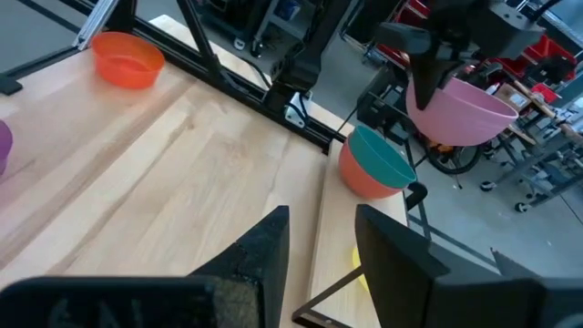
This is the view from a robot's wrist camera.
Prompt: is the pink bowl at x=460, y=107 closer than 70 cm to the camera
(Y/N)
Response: Y.

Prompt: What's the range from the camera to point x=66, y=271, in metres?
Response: Approximately 0.314 m.

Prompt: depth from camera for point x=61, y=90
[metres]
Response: Approximately 0.456 m.

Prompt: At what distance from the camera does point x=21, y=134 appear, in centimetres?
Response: Approximately 38.3 cm.

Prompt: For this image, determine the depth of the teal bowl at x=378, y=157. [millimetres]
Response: Approximately 516 mm.

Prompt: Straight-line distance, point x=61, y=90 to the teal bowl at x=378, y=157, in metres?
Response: Approximately 0.527 m.

